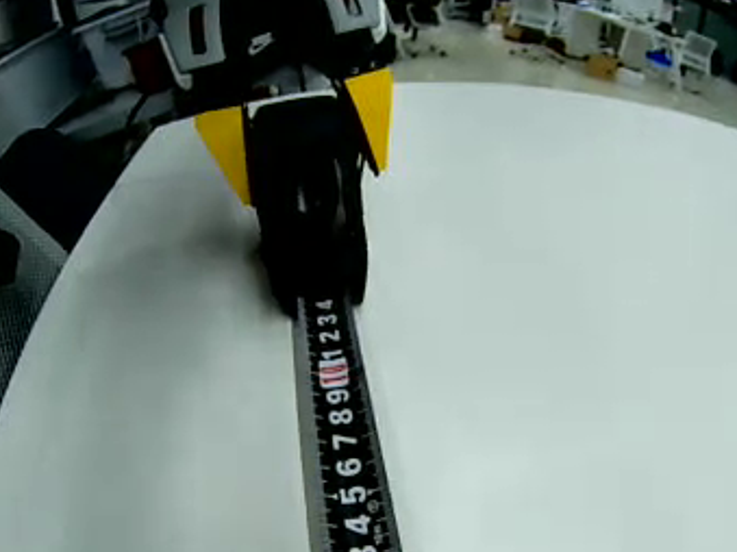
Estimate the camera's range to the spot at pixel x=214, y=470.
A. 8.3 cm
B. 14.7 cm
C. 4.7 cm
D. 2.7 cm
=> B
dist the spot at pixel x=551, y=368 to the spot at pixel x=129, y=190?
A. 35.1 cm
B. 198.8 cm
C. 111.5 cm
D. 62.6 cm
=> A
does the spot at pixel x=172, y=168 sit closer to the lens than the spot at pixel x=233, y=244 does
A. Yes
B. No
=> B
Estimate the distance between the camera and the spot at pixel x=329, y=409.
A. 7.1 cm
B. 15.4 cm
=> B
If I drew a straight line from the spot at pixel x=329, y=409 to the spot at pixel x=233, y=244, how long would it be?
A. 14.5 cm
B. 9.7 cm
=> A
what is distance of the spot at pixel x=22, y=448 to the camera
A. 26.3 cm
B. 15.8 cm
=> B
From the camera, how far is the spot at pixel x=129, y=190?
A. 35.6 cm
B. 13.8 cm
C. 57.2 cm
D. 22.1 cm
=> A
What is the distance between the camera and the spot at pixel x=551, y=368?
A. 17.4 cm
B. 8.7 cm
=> A
